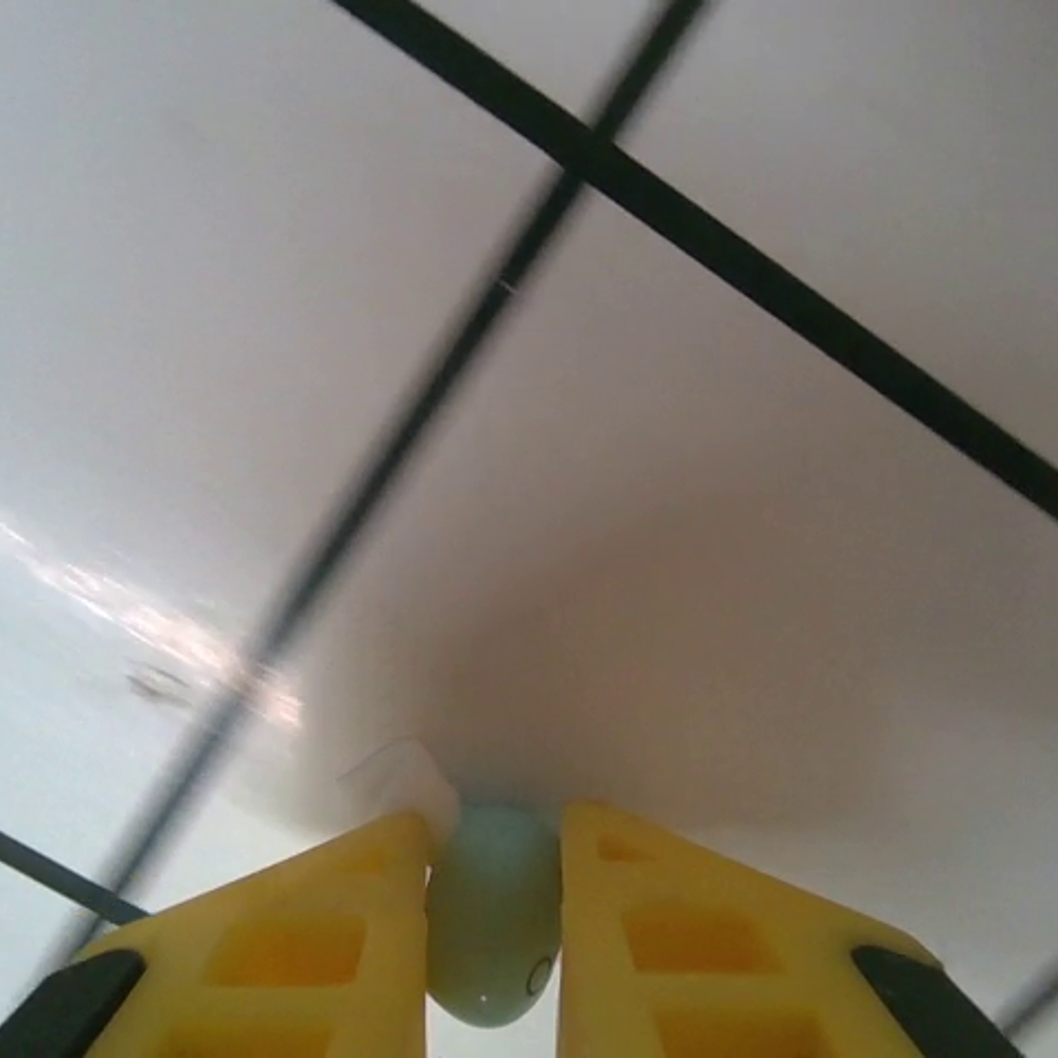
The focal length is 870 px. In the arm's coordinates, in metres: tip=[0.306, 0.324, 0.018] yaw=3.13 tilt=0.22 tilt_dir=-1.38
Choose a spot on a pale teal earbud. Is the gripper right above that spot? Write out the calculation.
Pale teal earbud: pixel (494, 909)
Going straight down, the gripper lands at: (492, 859)
Gap right in the picture ≈ 0.000 m
Gap up in the picture ≈ 0.000 m
Picture right, in the arm's axes = (cos(yaw), sin(yaw)) = (cos(3.13), sin(3.13)) = (-1.000, 0.012)
Picture up, in the arm's axes = (-sin(yaw), cos(yaw)) = (-0.012, -1.000)
Move = gap right × picture right + gap up × picture up = 0.000 × (-1.000, 0.012) + 0.000 × (-0.012, -1.000) = (0.000, 0.000) m
Target = tip + move = (0.306, 0.324) + (0.000, 0.000) = (0.306, 0.324) m
Length of the move = √(0.000² + 0.000²) = 0.000 m
Lined up (within 0.02 m)? 0.000 < 0.02, so yes
